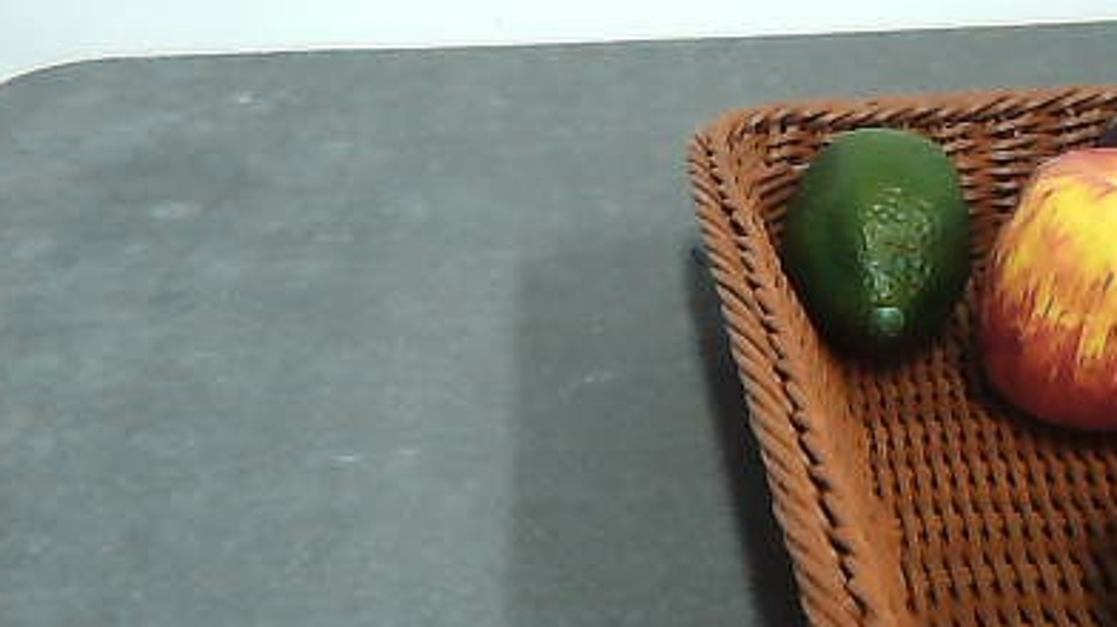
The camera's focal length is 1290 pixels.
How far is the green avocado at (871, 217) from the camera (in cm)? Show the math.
Actual size ≈ 6.6 cm
Edge pixels: (833, 140), (929, 333)
Size in pixels = √((929 − 833)² + (333 − 140)²) = 216 px
Depth = focal length × actual size / size in pixels = 1290 × 6.6 / 216 = 39.4 cm
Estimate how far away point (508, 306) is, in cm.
44.2
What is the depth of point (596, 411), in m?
0.39
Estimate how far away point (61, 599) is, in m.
0.32
